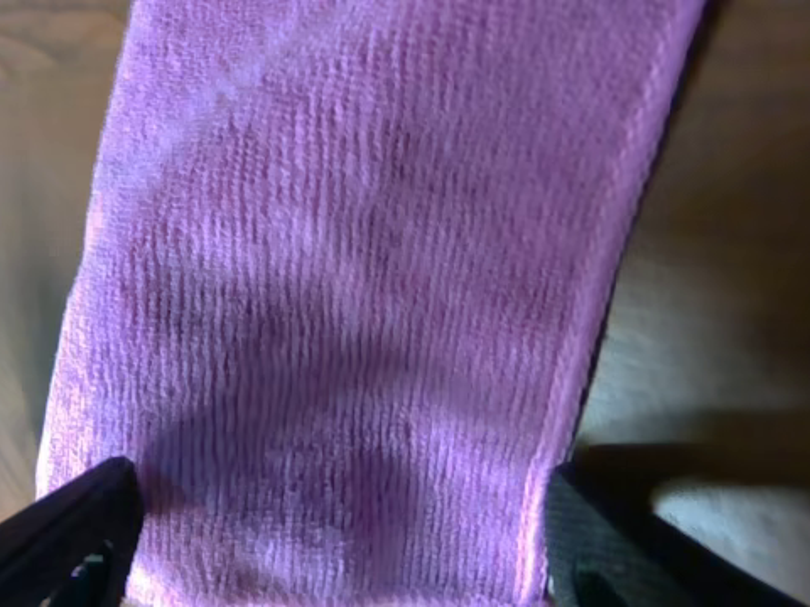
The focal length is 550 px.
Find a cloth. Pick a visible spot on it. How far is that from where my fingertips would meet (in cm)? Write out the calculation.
Where the fingertips would meet: at (339, 502), depth ~ 9.5 cm
Cloth: at (373, 154), depth ~ 9.0 cm
Ahead = object depth - fingertip depth = 9.0 - 9.5 = -0.5 cm
Right of the fingertips ~ 0.6 cm
Down from the fingertips ~ -5.9 cm
Total distance = sqrt(ahead**2 + right**2 + down**2) = sqrt((-0.5)**2 + 0.6**2 + (-5.9)**2) = 6.0 cm
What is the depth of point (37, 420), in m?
0.294
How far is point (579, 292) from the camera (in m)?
0.083
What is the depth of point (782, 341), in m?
0.068
